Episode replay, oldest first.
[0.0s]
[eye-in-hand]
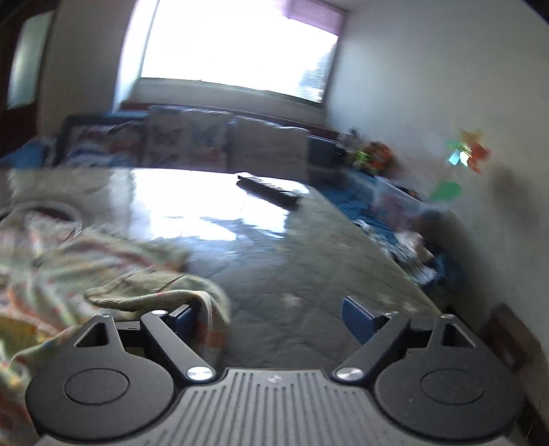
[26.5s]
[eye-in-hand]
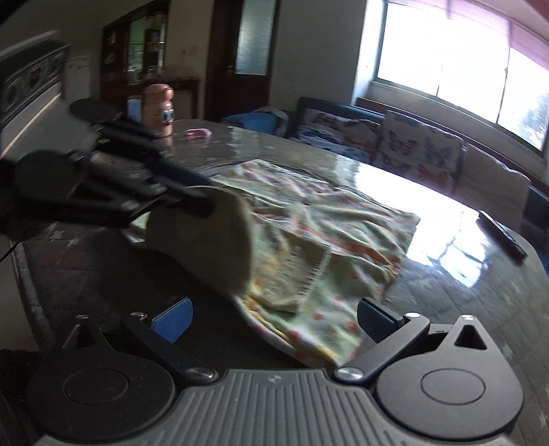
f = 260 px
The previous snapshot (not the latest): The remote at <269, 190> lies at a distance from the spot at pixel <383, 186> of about 115.6 centimetres.
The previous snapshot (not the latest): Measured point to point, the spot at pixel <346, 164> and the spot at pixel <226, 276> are 196.5 centimetres apart.
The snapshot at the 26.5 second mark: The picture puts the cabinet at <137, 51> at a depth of 317.1 centimetres.
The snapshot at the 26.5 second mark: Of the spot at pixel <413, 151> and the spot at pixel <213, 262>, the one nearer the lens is the spot at pixel <213, 262>.
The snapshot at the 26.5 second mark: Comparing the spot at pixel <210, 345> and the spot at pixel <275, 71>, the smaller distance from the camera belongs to the spot at pixel <210, 345>.
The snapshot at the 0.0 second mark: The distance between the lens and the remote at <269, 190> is 54.4 centimetres.
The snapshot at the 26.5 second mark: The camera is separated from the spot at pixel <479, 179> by 129.9 centimetres.
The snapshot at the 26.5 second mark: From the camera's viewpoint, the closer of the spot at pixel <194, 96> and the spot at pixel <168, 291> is the spot at pixel <168, 291>.
